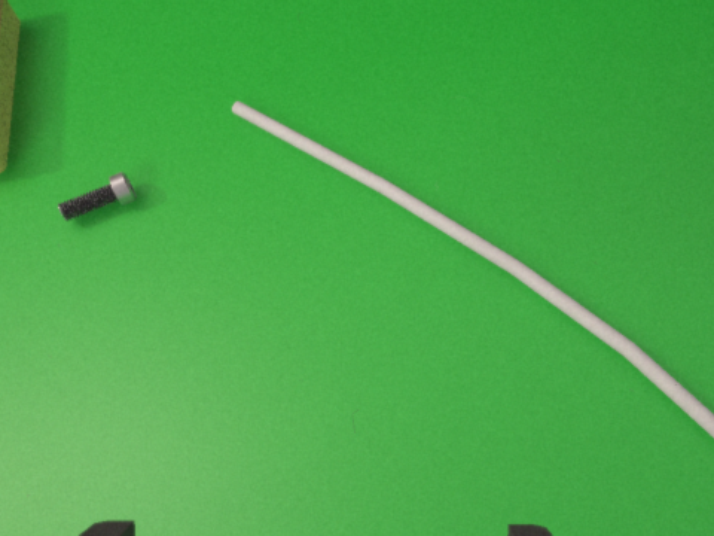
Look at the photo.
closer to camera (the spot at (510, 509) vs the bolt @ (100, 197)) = The spot at (510, 509).
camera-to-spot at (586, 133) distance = 29.6 cm.
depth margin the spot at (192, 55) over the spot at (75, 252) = 5.0 cm.
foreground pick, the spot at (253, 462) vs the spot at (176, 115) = The spot at (253, 462).
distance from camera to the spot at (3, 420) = 25.9 cm.
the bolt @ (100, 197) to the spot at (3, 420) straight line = 9.0 cm.
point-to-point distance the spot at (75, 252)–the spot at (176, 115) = 7.5 cm.
